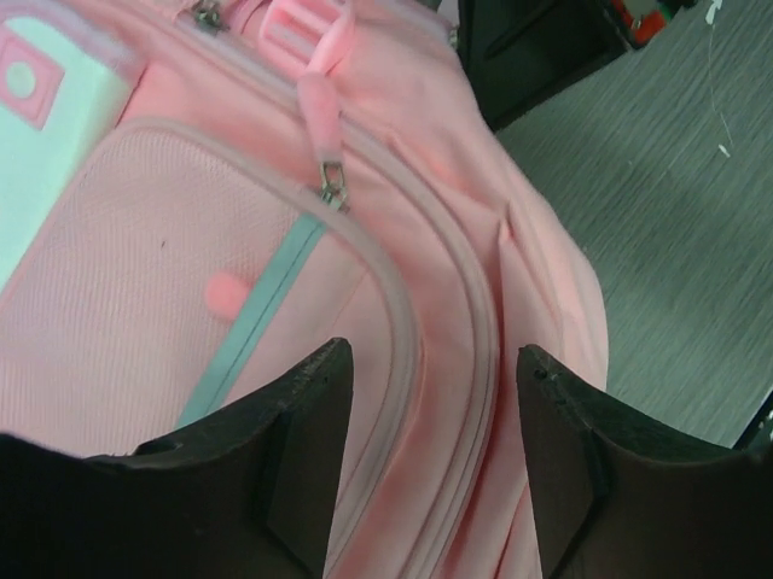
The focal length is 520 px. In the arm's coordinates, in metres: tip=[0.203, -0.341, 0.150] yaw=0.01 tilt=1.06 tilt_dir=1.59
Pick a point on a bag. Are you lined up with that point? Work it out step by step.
Bag: at (191, 223)
Spot straight below the gripper: (435, 360)
Gap right in the image ≈ -0.091 m
Gap up in the image ≈ 0.050 m
Image right, in the arm's axes = (cos(yaw), sin(yaw)) = (cos(0.01), sin(0.01)) = (1.000, 0.010)
Image up, in the arm's axes = (-sin(yaw), cos(yaw)) = (-0.010, 1.000)
Move = gap right * image right + gap up * image up = -0.091 * (1.000, 0.010) + 0.050 * (-0.010, 1.000) = (-0.091, 0.049) m
New position = tip + move = (0.203, -0.341) + (-0.091, 0.049) = (0.112, -0.292) m
Length of the move = sqrt((-0.091)^2 + 0.049^2) = 0.103 m
Lined up (within 0.02 m)? 0.103 >= 0.02, so no
